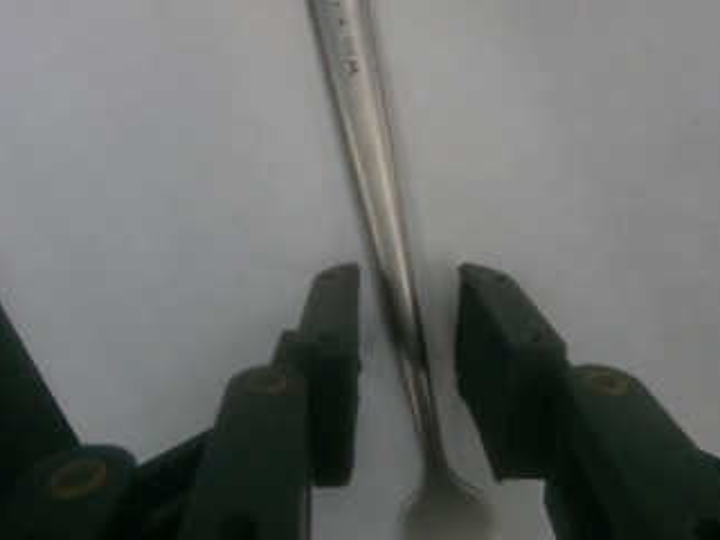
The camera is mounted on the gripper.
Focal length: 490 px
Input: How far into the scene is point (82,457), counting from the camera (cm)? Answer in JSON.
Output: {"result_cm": 5.9}
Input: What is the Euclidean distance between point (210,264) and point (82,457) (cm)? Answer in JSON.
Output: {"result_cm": 6.3}
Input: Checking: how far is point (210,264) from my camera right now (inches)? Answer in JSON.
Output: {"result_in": 4.6}
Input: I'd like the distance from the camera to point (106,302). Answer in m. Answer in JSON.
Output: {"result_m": 0.118}
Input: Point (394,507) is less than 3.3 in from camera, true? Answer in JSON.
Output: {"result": false}
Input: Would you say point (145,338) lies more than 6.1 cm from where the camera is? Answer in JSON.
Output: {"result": true}
